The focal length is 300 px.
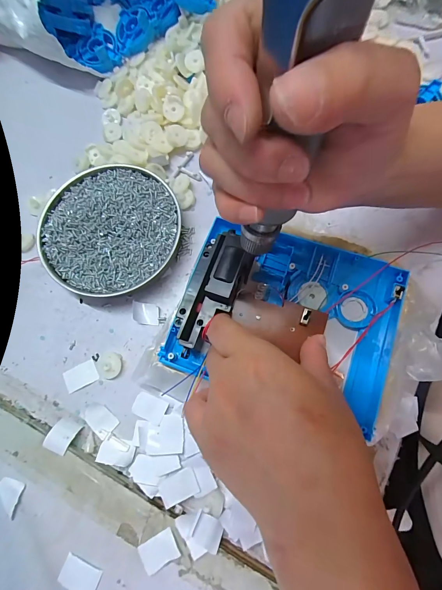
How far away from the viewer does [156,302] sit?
0.284m

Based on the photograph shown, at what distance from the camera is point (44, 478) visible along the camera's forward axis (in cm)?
24.0

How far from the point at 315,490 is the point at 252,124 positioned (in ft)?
0.483

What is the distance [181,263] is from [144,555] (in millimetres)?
238

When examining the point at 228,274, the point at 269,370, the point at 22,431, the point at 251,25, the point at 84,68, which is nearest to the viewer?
the point at 251,25

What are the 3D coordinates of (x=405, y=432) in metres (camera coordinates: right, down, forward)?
(0.150, 0.112, 0.241)

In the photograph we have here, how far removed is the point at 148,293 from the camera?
287 millimetres

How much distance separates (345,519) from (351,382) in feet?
0.386

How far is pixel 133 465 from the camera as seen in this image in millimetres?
244

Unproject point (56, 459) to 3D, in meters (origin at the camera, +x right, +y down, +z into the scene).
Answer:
(-0.135, 0.135, 0.243)

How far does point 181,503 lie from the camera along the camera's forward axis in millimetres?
232

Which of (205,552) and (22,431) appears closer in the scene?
(205,552)

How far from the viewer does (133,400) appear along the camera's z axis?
0.859 ft

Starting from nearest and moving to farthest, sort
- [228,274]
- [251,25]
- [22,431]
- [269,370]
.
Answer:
[251,25] < [269,370] < [228,274] < [22,431]

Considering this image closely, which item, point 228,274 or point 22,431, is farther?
point 22,431

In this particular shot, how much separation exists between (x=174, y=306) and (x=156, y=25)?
0.327 m

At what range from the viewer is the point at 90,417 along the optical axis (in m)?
0.260

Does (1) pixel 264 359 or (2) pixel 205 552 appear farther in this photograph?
(2) pixel 205 552

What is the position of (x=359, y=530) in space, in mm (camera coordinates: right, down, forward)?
(56, 96, 121)

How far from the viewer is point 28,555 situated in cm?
22.7

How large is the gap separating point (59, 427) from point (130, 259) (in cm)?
15.8

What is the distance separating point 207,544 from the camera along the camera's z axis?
217mm

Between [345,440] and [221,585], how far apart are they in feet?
0.557
